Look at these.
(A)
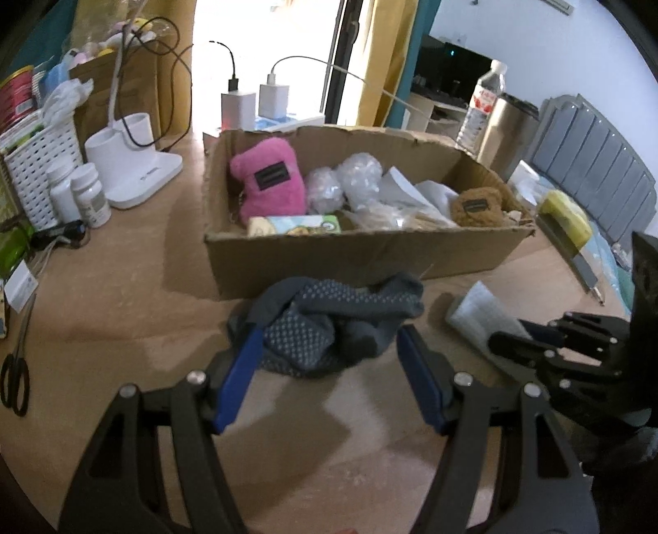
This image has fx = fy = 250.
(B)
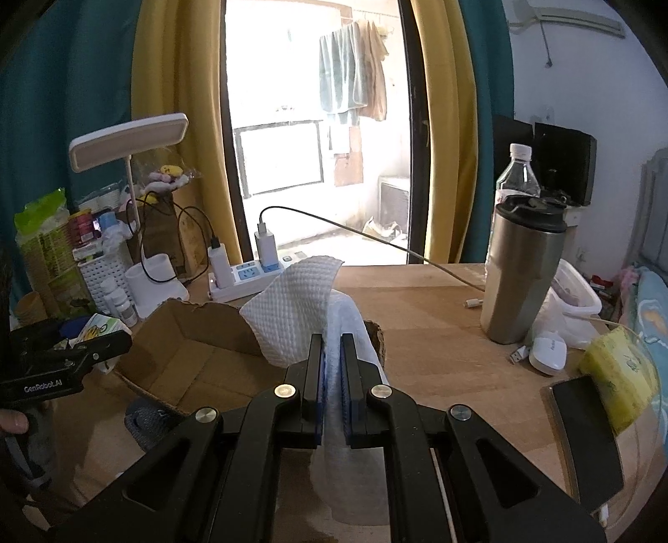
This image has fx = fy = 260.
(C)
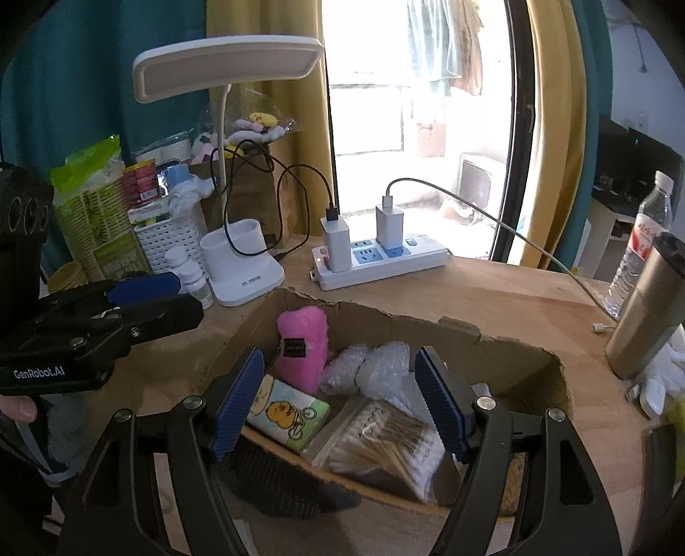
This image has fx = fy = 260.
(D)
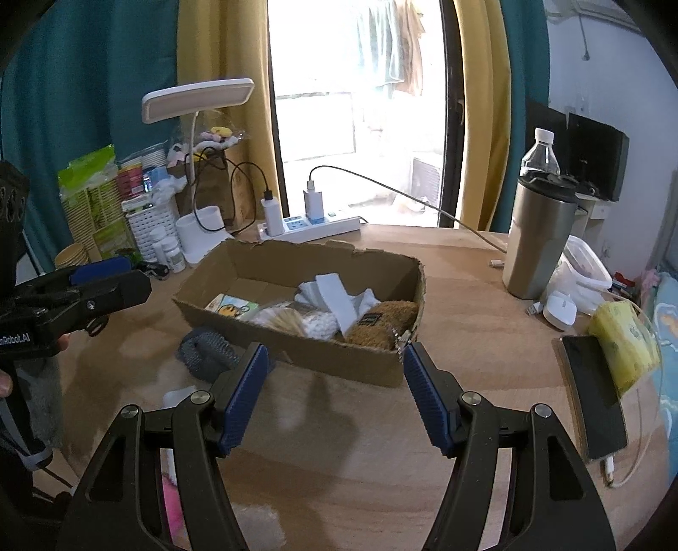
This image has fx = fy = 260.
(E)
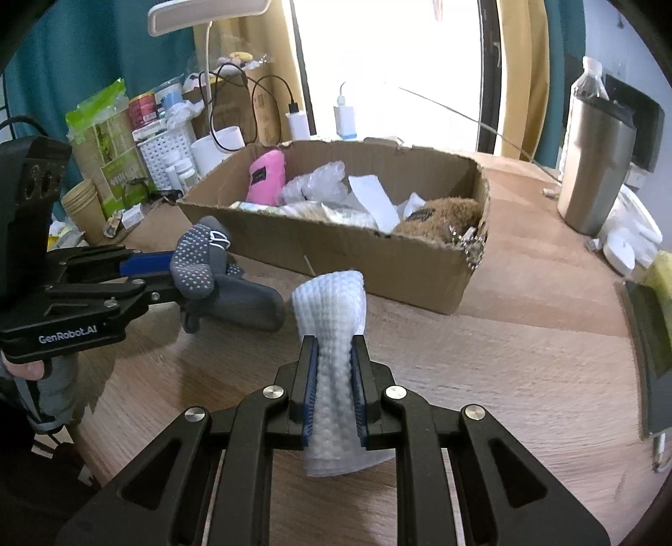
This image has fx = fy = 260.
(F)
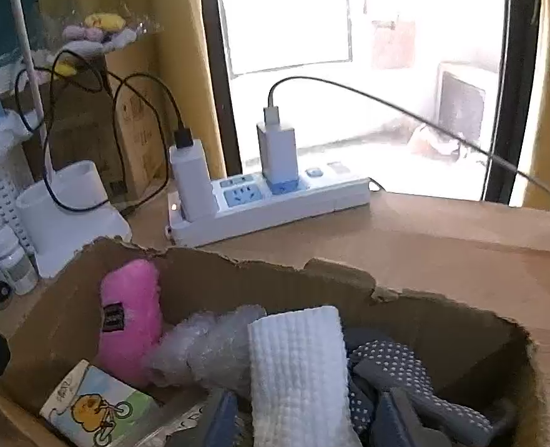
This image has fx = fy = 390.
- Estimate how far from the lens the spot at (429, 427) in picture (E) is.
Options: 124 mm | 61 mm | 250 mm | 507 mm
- 61 mm
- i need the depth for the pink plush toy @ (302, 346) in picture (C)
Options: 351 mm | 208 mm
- 208 mm
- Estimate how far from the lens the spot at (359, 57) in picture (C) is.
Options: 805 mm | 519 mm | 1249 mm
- 1249 mm
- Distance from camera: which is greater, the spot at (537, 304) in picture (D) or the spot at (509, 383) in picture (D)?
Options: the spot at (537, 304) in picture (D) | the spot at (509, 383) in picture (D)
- the spot at (537, 304) in picture (D)
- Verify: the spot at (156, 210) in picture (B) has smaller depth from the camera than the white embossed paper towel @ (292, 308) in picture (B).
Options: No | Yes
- No
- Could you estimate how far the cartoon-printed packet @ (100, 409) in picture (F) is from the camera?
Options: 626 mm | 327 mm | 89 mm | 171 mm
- 171 mm
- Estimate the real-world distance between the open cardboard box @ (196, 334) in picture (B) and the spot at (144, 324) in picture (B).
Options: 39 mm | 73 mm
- 73 mm
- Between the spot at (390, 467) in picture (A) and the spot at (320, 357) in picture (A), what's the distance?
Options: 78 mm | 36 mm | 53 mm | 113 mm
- 78 mm
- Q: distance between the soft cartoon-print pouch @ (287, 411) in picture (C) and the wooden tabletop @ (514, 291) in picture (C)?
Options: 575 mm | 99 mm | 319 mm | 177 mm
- 319 mm
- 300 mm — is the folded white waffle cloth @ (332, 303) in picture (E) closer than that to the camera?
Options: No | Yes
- Yes
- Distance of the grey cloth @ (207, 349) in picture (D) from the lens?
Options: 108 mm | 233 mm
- 233 mm
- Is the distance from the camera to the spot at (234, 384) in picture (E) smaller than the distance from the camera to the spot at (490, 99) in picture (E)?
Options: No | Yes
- Yes
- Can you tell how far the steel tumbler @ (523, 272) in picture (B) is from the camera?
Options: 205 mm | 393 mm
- 205 mm
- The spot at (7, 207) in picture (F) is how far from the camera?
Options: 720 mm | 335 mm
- 335 mm
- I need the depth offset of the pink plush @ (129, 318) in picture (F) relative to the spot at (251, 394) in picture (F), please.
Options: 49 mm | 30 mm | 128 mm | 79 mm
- 49 mm
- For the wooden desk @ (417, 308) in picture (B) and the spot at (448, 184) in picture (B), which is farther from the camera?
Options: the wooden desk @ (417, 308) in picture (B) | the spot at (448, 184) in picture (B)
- the spot at (448, 184) in picture (B)
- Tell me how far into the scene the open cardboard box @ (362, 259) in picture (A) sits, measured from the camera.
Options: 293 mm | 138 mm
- 138 mm
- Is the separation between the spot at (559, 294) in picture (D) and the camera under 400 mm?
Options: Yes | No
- Yes
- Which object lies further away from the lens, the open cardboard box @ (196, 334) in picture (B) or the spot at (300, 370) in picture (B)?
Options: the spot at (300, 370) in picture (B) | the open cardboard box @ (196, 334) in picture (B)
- the open cardboard box @ (196, 334) in picture (B)
